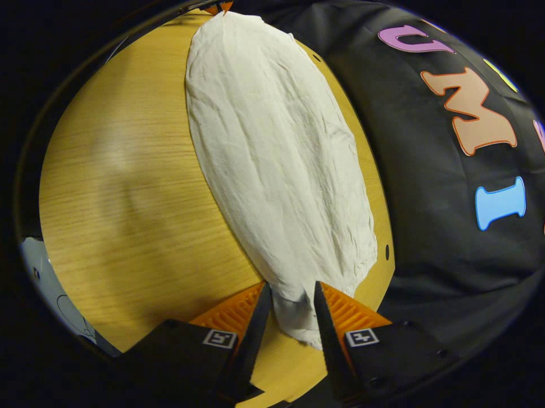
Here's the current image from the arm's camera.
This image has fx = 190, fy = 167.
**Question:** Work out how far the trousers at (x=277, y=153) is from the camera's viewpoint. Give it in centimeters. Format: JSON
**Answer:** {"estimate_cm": 16.2}

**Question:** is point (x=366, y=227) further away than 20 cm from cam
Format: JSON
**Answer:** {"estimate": true}

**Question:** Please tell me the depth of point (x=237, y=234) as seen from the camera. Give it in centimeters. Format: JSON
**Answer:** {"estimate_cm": 13.1}

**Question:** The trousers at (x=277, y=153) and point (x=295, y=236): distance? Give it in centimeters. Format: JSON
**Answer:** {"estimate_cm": 8.9}

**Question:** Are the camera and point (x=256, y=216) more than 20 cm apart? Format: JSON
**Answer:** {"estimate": false}

